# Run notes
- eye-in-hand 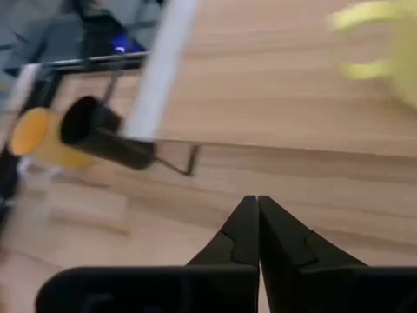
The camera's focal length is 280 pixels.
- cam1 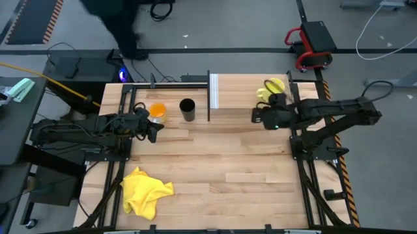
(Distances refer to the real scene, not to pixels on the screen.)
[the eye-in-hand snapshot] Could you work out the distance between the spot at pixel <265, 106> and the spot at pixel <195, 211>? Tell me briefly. I'd say 22.3 cm.
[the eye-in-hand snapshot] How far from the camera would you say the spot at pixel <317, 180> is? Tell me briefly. 35.3 cm.
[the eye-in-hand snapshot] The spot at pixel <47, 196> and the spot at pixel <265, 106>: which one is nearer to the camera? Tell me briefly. The closer one is the spot at pixel <265, 106>.
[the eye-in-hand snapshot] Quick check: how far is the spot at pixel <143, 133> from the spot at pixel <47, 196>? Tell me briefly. Just about 38.6 cm.
